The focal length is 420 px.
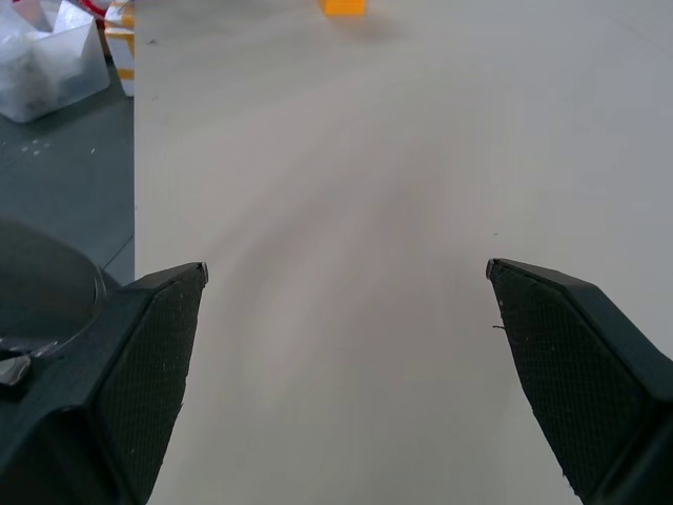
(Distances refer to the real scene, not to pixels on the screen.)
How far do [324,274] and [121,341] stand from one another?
0.095m

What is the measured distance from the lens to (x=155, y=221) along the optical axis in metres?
0.164

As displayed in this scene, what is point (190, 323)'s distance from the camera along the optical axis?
93mm

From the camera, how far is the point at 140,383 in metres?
0.066

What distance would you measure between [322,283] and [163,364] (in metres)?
0.081

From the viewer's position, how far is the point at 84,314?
36.1 centimetres

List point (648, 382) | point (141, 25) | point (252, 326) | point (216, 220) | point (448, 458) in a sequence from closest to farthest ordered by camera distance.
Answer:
1. point (648, 382)
2. point (448, 458)
3. point (252, 326)
4. point (216, 220)
5. point (141, 25)

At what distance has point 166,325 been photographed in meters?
0.077

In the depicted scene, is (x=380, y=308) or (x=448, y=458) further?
(x=380, y=308)

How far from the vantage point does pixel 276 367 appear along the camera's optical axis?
0.125m

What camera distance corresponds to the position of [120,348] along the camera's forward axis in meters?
0.061

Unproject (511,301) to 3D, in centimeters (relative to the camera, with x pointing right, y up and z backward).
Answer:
(4.0, -1.2, -9.3)

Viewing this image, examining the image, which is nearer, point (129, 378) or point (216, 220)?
point (129, 378)

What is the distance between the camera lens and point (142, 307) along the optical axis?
0.229 feet

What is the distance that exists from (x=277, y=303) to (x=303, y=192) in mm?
59

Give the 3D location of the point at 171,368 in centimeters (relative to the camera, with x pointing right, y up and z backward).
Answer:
(-3.0, -2.3, -7.9)

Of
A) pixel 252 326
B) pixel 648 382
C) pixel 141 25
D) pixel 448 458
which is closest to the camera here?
pixel 648 382

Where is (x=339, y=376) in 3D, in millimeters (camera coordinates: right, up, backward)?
(2, -38, -125)

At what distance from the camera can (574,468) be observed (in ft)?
0.231

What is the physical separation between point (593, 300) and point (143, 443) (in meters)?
0.079

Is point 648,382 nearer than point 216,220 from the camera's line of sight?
Yes

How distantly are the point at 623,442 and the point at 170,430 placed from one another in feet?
0.250

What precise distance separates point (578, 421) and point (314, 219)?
0.395 feet
